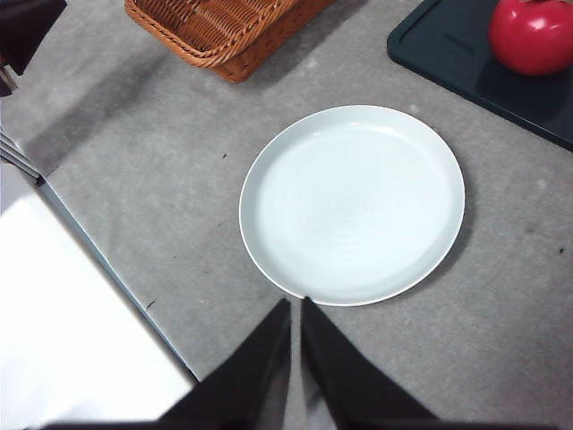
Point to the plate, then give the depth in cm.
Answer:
(352, 203), 34.7 cm

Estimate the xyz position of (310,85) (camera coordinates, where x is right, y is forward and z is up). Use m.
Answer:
(0.017, 0.421, 0.134)

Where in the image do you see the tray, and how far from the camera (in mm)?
(447, 49), 390 mm

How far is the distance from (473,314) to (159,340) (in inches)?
9.81

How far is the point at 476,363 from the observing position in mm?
276

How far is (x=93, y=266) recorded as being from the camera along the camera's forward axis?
39.3 centimetres

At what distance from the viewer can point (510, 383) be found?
10.48 inches

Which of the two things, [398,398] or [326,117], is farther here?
[326,117]

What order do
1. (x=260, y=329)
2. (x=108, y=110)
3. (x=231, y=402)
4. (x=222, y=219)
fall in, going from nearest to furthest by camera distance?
(x=231, y=402) < (x=260, y=329) < (x=222, y=219) < (x=108, y=110)

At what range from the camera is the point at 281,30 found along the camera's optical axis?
0.436 meters

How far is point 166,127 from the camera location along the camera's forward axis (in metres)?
0.449

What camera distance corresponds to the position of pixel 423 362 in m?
0.285

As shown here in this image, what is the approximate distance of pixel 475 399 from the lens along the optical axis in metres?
0.268

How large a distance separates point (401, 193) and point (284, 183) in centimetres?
10.5

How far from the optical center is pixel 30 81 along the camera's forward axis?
1.816 feet

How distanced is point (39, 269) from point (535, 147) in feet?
1.547

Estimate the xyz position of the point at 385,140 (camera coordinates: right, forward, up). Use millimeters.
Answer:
(83, 365, 67)

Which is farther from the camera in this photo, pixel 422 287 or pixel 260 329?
pixel 422 287

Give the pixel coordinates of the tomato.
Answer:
(536, 36)

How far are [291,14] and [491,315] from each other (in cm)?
34.5
